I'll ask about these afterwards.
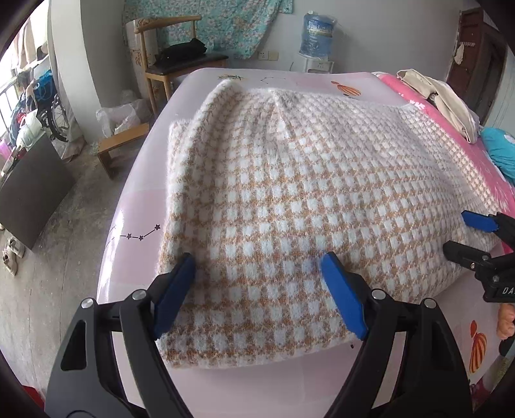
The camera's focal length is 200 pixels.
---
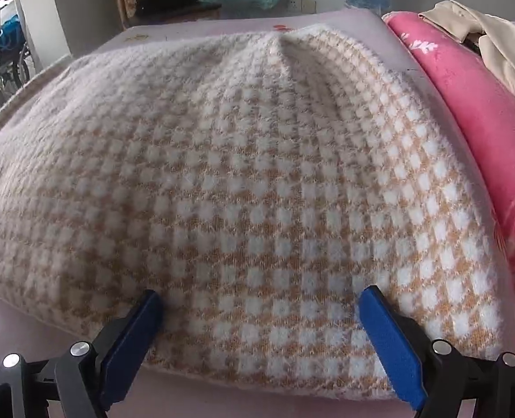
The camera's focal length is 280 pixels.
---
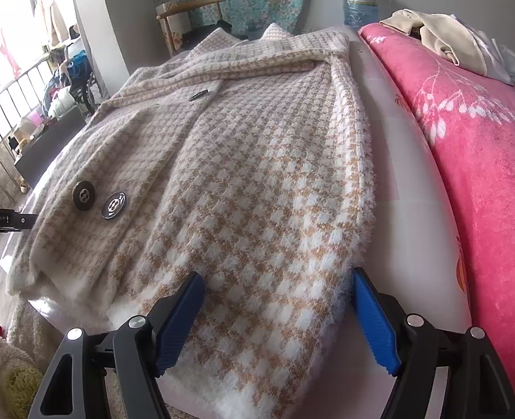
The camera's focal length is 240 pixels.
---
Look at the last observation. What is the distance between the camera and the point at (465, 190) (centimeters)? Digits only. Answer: 12.6
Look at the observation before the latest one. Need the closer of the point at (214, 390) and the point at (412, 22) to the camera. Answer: point at (214, 390)
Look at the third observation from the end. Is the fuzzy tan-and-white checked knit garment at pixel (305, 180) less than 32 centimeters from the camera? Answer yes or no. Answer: Yes
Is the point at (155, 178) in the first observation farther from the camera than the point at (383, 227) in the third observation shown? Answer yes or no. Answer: Yes
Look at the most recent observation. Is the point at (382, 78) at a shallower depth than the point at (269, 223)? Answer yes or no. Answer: No
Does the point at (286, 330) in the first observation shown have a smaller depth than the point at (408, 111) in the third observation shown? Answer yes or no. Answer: Yes
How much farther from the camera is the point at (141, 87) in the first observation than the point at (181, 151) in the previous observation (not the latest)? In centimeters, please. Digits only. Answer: 98.5
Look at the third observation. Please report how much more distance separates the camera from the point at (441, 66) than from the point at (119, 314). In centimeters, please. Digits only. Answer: 11.5
